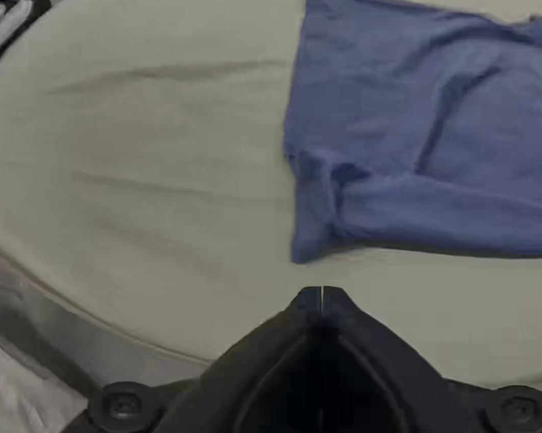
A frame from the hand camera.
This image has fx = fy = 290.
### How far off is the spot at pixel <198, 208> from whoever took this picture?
255 mm

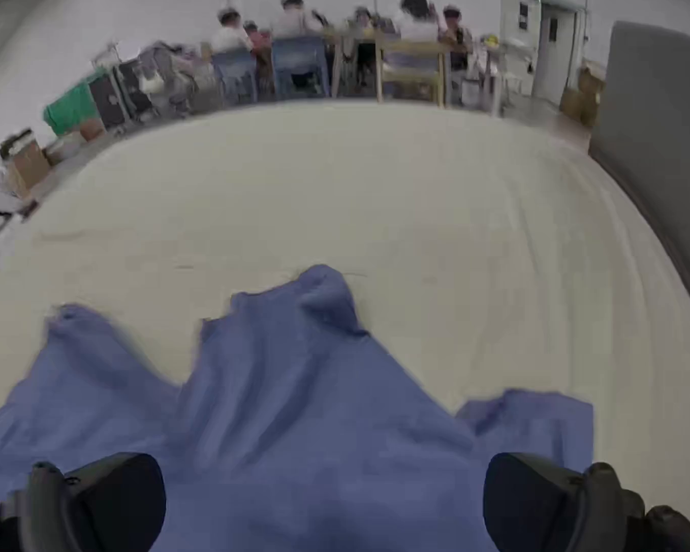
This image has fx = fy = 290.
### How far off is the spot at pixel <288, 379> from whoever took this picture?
212 mm

